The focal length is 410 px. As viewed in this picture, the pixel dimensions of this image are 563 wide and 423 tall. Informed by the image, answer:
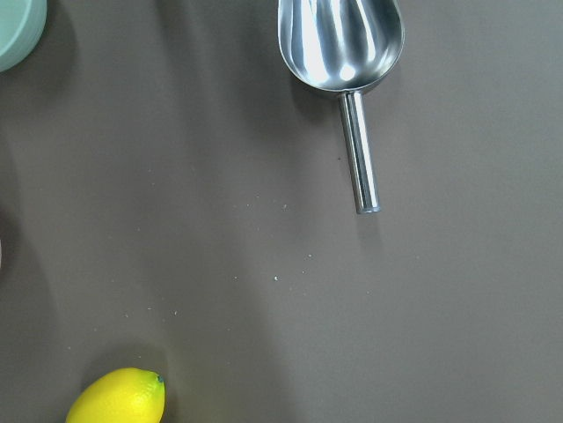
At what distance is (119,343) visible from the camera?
0.376 metres

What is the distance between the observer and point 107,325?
37.6 centimetres

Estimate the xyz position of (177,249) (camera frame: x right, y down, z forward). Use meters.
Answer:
(-0.096, 0.036, 0.370)

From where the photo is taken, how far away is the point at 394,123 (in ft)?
1.171

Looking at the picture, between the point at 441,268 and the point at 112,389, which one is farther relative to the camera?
the point at 441,268

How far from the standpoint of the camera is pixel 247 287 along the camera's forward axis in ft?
1.211

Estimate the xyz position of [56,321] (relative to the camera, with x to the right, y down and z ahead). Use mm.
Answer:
(-210, 103, 377)

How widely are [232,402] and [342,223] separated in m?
0.193

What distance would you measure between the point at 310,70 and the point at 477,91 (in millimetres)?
148

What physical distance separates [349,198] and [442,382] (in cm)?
18.5

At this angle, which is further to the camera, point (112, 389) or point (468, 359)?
point (468, 359)

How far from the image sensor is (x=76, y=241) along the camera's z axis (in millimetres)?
373

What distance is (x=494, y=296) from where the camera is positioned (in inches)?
14.19

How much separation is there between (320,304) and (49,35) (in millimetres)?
344

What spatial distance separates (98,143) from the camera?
1.207 feet

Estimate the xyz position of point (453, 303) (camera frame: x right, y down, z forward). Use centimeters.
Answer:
(15.2, 8.3, 36.2)

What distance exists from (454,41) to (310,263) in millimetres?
229

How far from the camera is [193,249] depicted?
1.212ft

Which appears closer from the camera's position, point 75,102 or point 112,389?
point 112,389

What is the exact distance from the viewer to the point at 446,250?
360mm

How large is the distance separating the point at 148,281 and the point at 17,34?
0.223 meters
